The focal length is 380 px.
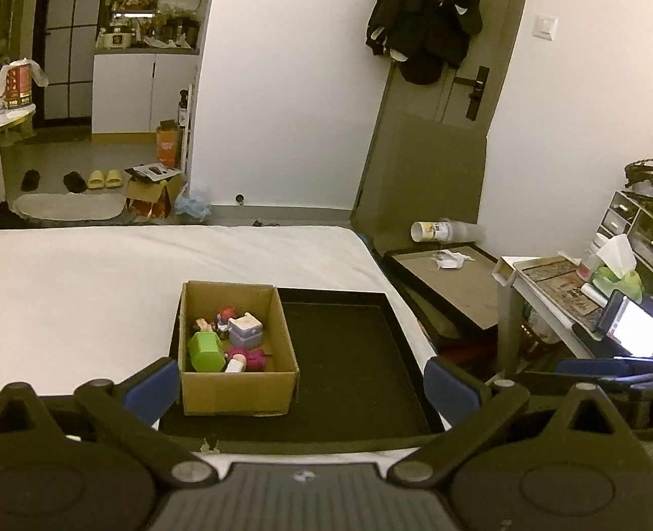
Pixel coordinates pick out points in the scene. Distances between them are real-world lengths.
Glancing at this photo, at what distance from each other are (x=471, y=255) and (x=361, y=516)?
3.979 ft

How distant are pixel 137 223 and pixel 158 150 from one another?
75.4cm

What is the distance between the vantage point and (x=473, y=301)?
93.9cm

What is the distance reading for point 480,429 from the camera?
7.0cm

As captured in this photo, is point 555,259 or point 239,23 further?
point 239,23

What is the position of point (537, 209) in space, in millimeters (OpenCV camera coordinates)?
(649, -171, 1024)

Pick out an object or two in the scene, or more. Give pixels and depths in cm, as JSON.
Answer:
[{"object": "white sheet", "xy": [54, 297], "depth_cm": 60.4}, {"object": "bright green plastic block", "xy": [205, 351], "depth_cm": 52.5}, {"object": "shallow black rectangular tray", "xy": [359, 368], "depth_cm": 65.6}, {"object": "open brown cardboard box", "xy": [235, 348], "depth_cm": 58.3}]

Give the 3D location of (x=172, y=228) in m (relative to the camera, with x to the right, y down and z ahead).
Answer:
(-0.387, -0.095, 0.899)

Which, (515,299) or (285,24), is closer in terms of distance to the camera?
(515,299)

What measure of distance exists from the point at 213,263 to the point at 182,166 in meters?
1.38

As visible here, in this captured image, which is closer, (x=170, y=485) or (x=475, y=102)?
(x=170, y=485)

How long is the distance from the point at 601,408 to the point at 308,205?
2053 mm

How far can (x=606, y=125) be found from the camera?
0.75 metres

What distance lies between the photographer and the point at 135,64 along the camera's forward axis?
222.4 cm

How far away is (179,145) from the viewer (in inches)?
84.99

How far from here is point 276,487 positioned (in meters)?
0.05

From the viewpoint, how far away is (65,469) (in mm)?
47

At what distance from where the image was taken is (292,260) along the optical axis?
0.90 m
